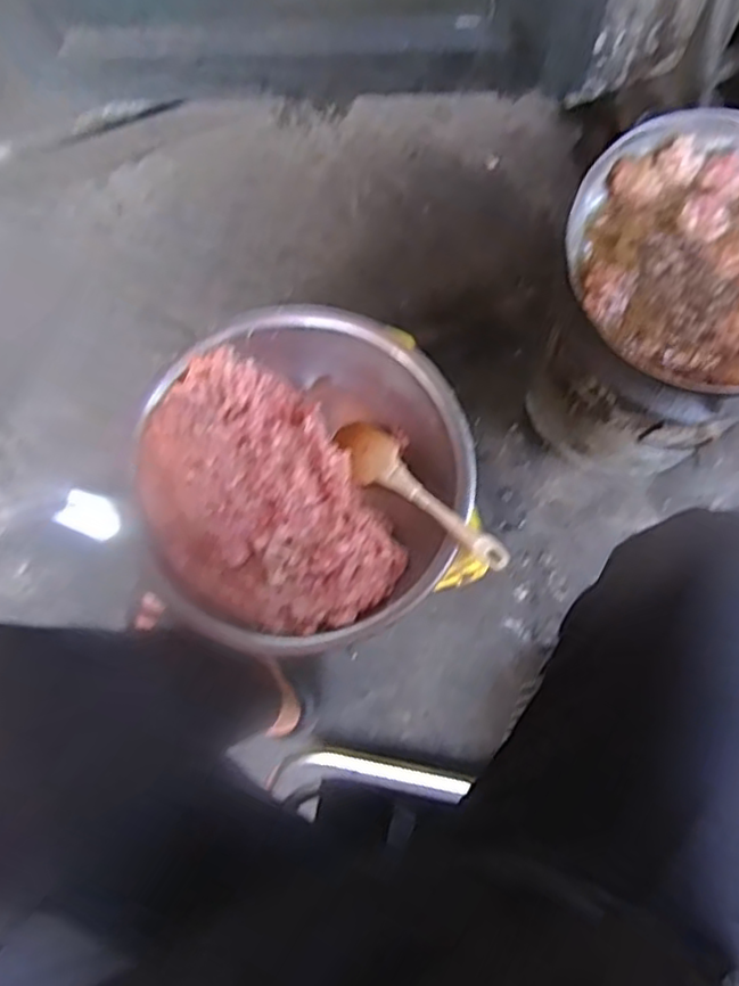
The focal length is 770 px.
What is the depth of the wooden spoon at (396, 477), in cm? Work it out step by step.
Edge pixels: (345, 425), (491, 571)
True span across the line of sight ≈ 18.8 cm
Apparent span = √((491 − 345)² + (571 − 425)²) = 206 px
Distance = focal length × true span / apparent span = 770 × 18.8 / 206 = 70.3 cm
